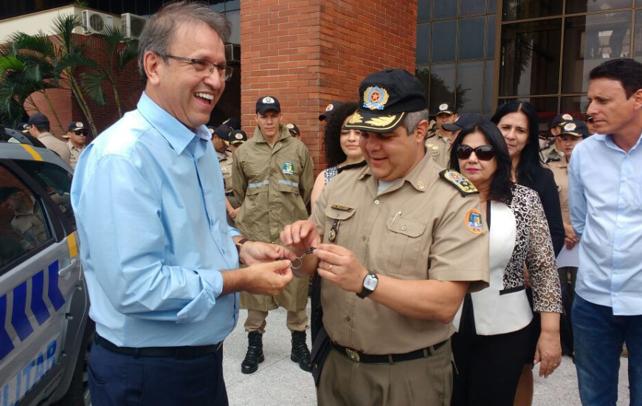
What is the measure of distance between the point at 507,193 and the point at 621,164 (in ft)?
1.99

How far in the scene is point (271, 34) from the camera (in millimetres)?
6445

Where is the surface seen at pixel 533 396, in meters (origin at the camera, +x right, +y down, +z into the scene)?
(1.64, 1.49, 3.88)

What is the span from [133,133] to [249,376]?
2.97 metres

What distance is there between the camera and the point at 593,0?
42.9ft

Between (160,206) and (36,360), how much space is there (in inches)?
63.2

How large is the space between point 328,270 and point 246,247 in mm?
626

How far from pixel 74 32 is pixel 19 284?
15384 mm

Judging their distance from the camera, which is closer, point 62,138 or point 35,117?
point 35,117

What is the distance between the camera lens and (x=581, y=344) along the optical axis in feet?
9.25

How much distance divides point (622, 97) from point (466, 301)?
1.30 meters

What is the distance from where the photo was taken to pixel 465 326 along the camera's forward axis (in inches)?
101

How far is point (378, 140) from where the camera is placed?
1.87m

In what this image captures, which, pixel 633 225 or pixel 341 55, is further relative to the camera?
pixel 341 55

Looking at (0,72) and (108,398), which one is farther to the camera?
(0,72)

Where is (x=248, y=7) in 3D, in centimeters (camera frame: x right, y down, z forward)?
(-95, -256, 659)

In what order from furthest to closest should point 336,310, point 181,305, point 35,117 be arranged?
point 35,117
point 336,310
point 181,305

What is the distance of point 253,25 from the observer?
659 cm

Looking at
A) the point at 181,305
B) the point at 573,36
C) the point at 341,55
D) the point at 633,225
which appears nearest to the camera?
the point at 181,305

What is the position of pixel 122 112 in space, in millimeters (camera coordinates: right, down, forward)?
(-6161, -2800, 15633)

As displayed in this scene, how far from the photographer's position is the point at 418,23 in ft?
52.1

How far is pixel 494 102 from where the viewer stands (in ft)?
48.4

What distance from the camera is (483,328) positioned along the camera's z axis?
2.54 metres
